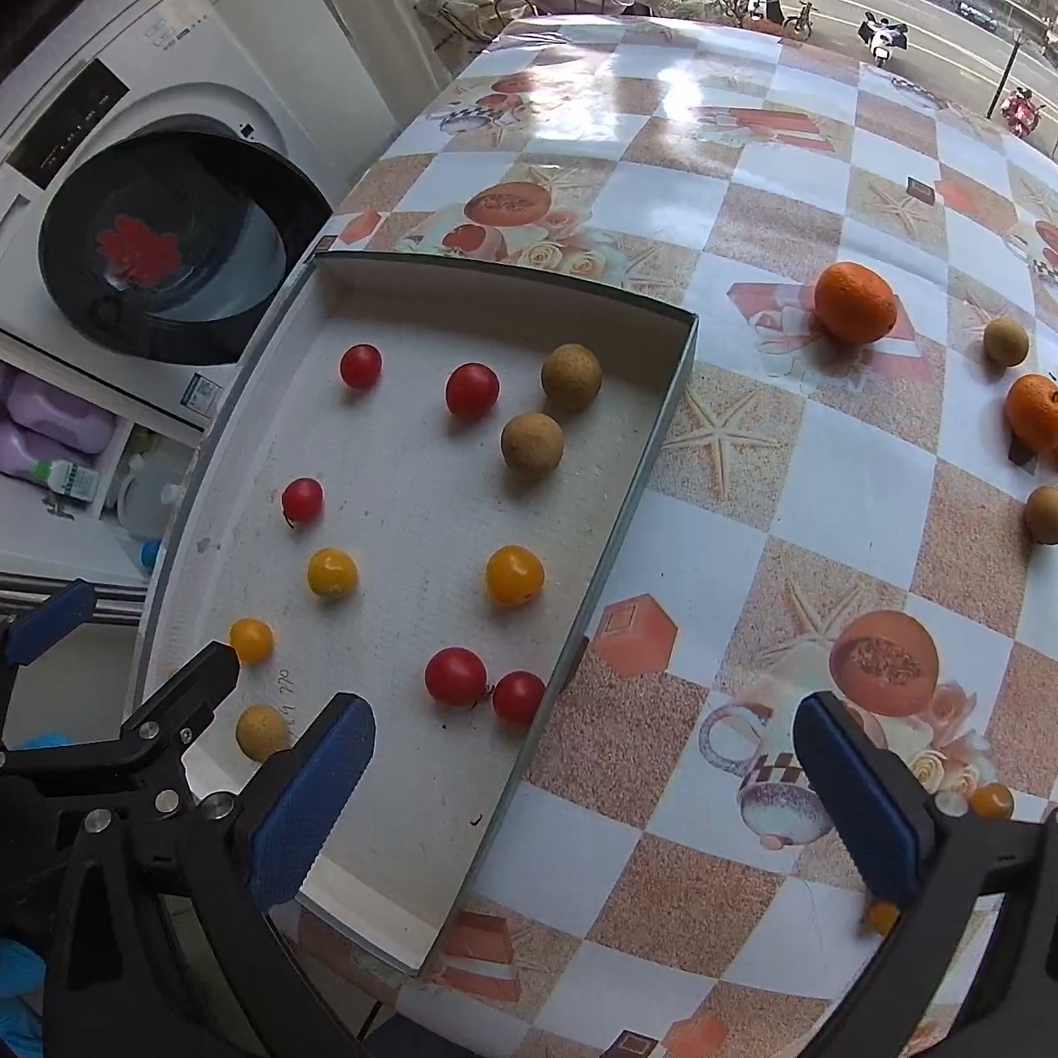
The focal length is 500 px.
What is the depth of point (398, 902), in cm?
18.3
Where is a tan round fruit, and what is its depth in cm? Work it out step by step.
Pixel: (569, 372)
Edges: (549, 398), (594, 354)
Size in pixels = sqrt((594 - 549)**2 + (398 - 354)**2) = 63 px
Real size ~ 2.5 cm
Depth = focal length * real size / size in pixels = 500 * 2.5 / 63 = 19.8 cm
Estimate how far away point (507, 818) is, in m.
0.185
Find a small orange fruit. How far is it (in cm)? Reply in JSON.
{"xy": [854, 302], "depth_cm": 16.6}
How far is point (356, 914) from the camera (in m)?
0.166
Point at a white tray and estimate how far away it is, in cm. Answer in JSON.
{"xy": [420, 493], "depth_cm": 20.6}
